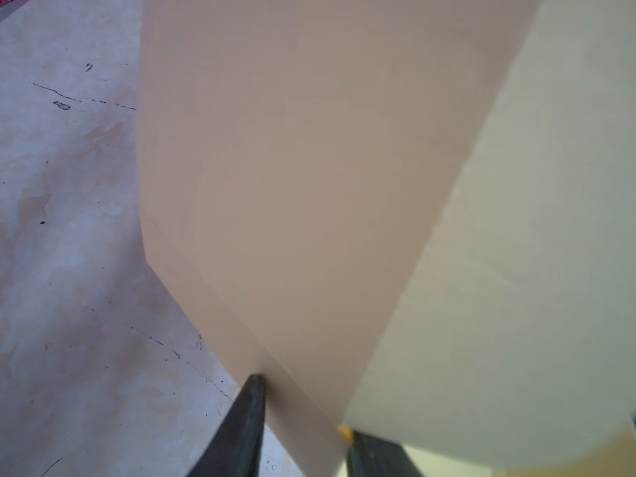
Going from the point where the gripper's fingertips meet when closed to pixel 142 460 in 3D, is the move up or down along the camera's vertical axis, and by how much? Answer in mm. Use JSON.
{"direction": "down", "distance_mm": 130}

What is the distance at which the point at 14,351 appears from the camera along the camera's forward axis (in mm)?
228

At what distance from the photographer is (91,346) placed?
24.5 cm

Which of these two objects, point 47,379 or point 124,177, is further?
point 124,177

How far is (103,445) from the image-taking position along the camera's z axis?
22.1cm

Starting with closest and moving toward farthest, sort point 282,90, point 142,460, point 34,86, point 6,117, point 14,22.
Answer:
point 282,90, point 142,460, point 6,117, point 34,86, point 14,22

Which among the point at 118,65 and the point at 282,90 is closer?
the point at 282,90

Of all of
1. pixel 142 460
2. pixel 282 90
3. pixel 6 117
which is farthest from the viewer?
pixel 6 117

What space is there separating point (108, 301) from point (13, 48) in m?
0.388

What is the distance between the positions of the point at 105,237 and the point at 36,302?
80 mm

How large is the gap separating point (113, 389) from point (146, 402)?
0.032 meters

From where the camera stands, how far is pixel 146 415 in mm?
237

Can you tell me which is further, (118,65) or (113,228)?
(118,65)

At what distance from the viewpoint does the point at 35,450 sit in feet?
0.685

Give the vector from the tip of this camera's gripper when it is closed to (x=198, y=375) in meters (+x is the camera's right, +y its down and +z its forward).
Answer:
(-0.113, 0.078, 0.164)

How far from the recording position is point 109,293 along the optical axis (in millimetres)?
266

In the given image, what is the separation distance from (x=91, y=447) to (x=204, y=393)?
0.310 feet

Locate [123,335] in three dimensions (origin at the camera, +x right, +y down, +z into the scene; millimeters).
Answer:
(-193, 90, 255)

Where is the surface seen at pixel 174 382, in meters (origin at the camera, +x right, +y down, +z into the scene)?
(-0.139, 0.131, 0.252)

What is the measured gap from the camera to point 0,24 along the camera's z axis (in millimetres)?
361

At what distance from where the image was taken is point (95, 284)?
266 millimetres

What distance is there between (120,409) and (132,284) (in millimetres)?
109

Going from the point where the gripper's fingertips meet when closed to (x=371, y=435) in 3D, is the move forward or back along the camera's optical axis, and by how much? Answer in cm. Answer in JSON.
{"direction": "back", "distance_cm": 2.8}

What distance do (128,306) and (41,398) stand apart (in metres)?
0.092

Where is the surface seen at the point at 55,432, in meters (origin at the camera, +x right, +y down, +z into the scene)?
(-0.224, 0.154, 0.216)

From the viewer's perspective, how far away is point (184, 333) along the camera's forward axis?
27.0cm

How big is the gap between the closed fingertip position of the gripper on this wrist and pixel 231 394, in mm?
207
